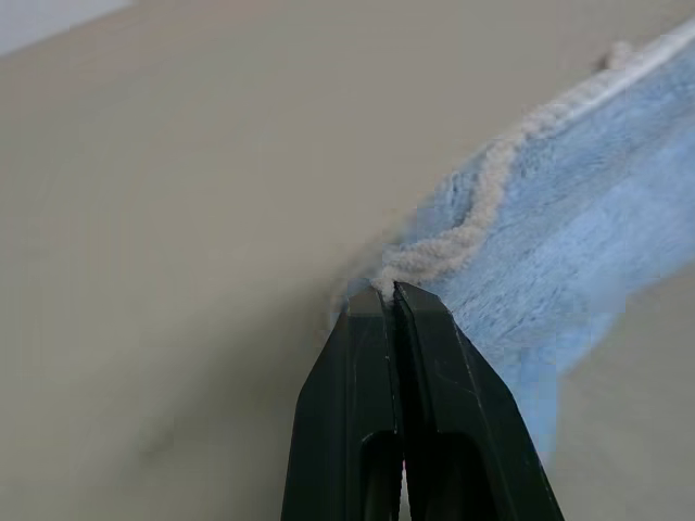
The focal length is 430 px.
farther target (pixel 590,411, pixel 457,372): Pixel 590,411.
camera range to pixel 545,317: 12 centimetres.
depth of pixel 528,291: 12 centimetres.
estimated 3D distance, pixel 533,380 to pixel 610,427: 3 centimetres.
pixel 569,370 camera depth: 13 centimetres.
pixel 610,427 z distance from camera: 13 centimetres.
